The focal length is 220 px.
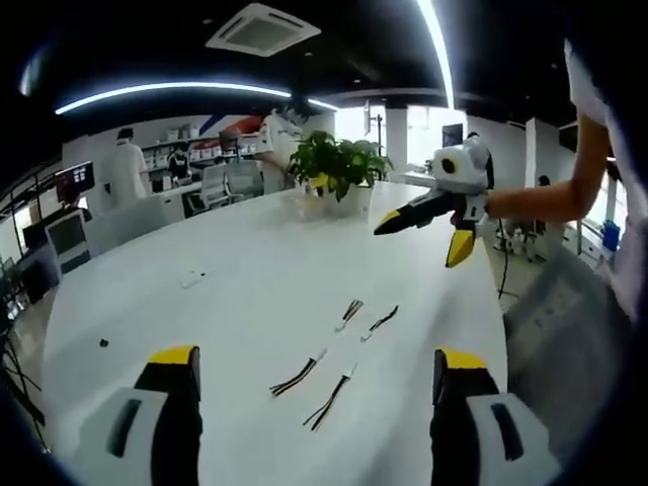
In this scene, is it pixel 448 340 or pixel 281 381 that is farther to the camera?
pixel 448 340

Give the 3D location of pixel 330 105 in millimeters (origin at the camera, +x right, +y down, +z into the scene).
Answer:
(237, -4191, 5156)

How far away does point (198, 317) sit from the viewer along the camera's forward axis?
12.04 inches

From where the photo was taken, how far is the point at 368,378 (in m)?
0.216

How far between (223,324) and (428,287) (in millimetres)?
375

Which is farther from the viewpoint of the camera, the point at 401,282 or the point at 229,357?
the point at 401,282

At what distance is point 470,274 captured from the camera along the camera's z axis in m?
0.404

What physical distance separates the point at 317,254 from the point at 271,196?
2.733 ft

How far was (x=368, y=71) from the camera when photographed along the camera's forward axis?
319.3 centimetres

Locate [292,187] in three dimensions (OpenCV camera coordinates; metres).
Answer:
(-0.216, -0.448, 1.469)

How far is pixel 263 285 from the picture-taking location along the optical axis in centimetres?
39.9

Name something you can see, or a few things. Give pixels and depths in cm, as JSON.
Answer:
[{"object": "potted plant", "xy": [338, 167], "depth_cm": 70.3}, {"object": "white table", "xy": [201, 313], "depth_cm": 31.5}]

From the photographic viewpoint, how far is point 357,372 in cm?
22.5

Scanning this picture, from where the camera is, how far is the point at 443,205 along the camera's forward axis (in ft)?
0.887

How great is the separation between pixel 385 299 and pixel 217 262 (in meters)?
0.395

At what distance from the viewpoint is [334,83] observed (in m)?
3.974

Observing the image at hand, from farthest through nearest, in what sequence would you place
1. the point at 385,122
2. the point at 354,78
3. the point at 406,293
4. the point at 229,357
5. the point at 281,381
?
the point at 385,122 > the point at 354,78 > the point at 406,293 > the point at 229,357 > the point at 281,381

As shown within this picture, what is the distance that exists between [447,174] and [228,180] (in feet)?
9.683
